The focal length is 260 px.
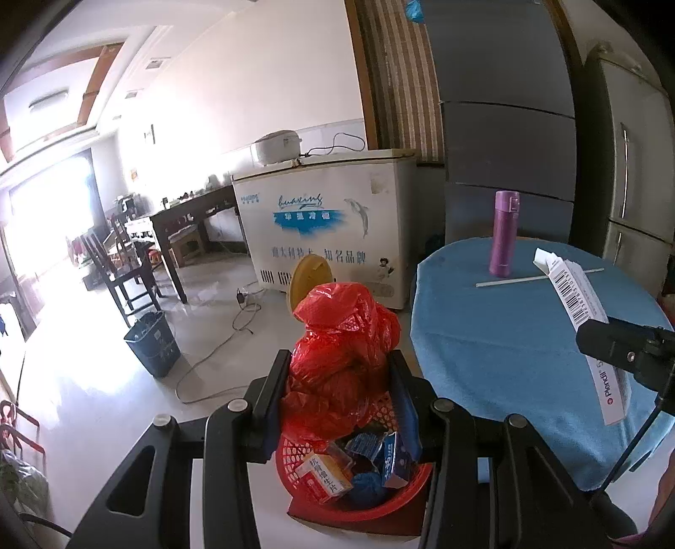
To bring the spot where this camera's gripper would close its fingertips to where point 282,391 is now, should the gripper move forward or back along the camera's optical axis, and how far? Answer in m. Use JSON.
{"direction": "back", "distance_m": 0.044}

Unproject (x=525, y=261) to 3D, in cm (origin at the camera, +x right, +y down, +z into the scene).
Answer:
(55.9, -8.1, 61.3)

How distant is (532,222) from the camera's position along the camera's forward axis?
0.77 metres

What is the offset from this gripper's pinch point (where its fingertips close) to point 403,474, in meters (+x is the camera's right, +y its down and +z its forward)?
(0.098, 0.235, 0.168)

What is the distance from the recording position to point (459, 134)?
2.482ft

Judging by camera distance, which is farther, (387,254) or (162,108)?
(162,108)

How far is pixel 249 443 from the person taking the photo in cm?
6.2

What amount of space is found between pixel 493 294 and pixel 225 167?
2653 millimetres

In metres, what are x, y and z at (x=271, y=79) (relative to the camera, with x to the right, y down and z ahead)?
(-0.542, -1.754, 1.589)

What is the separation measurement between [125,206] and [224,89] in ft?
10.97

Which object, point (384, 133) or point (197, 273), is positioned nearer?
point (384, 133)

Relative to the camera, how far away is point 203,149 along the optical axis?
7.607 ft

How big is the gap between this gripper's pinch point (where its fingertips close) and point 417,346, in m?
0.33

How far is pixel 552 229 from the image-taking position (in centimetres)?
73.4

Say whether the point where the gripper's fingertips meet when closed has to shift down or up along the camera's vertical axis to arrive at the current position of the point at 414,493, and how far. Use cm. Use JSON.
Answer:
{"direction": "down", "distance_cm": 23.0}

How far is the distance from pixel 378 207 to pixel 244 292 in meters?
1.25

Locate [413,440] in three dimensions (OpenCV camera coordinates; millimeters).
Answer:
(23, 44, 65)

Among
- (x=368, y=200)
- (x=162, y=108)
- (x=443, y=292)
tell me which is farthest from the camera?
(x=162, y=108)

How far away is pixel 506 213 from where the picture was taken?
1.562 ft

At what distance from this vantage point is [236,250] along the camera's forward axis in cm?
285.5

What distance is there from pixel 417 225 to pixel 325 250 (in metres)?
0.58

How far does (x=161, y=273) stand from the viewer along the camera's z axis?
2682mm

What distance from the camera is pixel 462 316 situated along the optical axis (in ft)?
1.50

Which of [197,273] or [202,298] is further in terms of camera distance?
[197,273]

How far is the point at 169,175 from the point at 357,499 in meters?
3.93

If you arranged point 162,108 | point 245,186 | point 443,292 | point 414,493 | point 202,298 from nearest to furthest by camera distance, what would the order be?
point 414,493 → point 443,292 → point 245,186 → point 202,298 → point 162,108

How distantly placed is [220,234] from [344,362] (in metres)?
3.17
